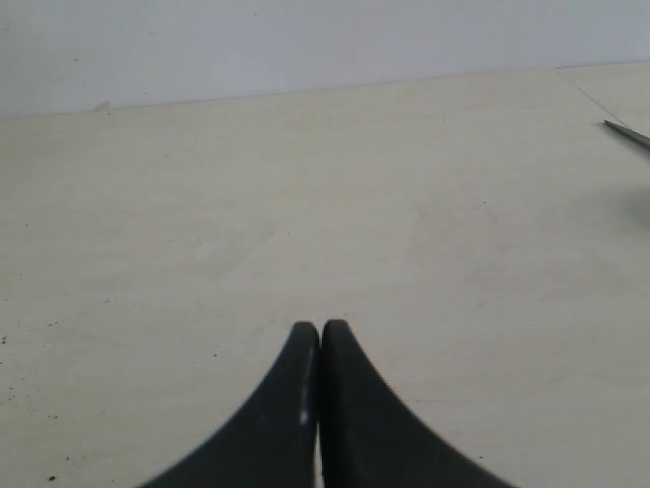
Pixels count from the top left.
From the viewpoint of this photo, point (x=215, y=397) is 308 mm away.
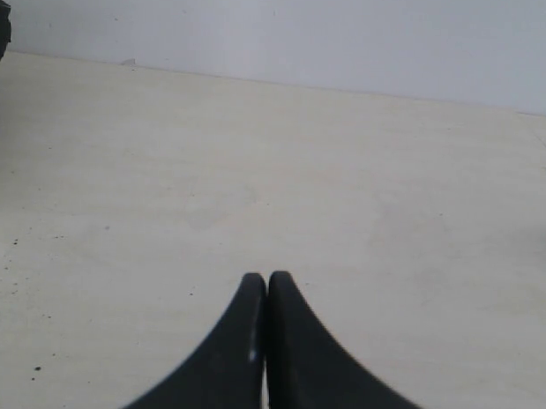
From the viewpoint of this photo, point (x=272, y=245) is 390 mm away.
